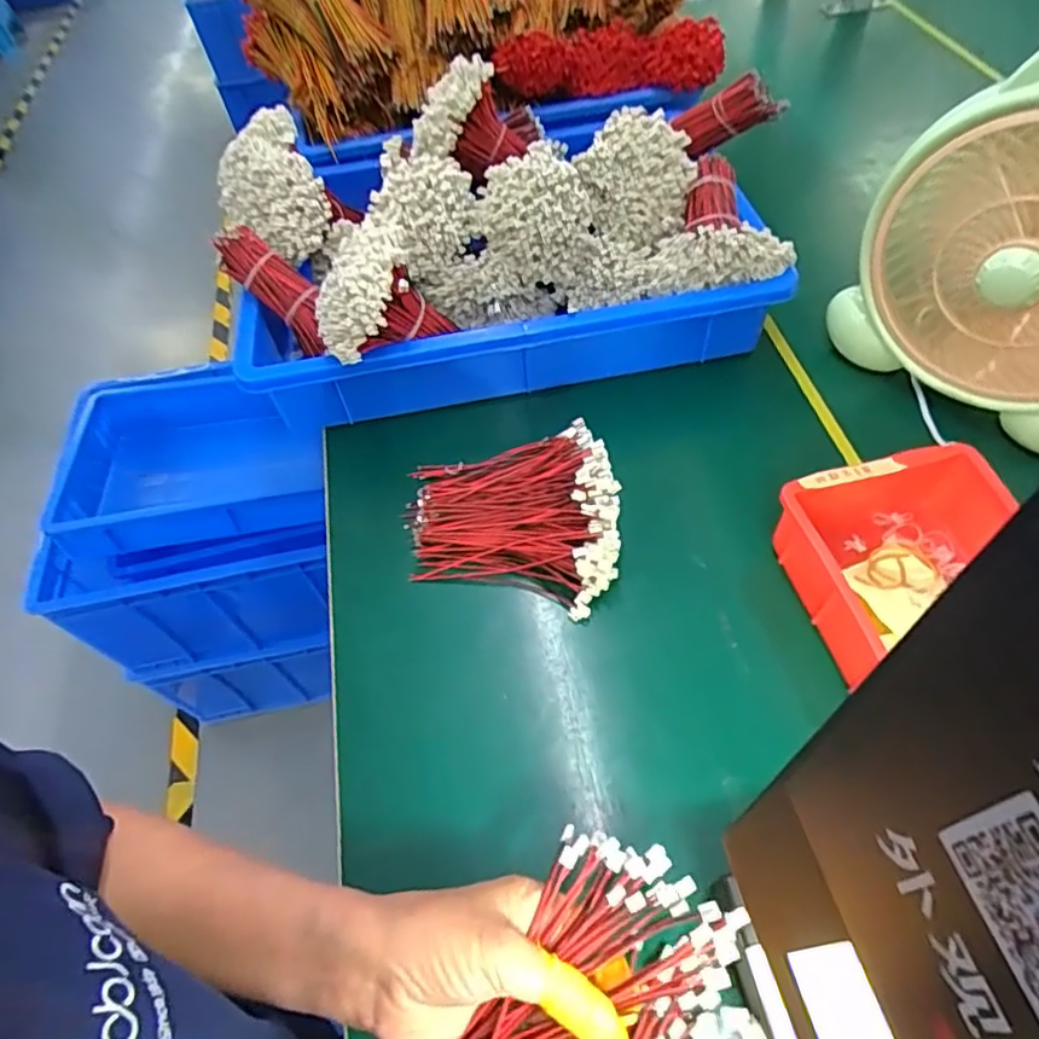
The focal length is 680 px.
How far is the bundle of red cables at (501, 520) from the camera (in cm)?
47.7
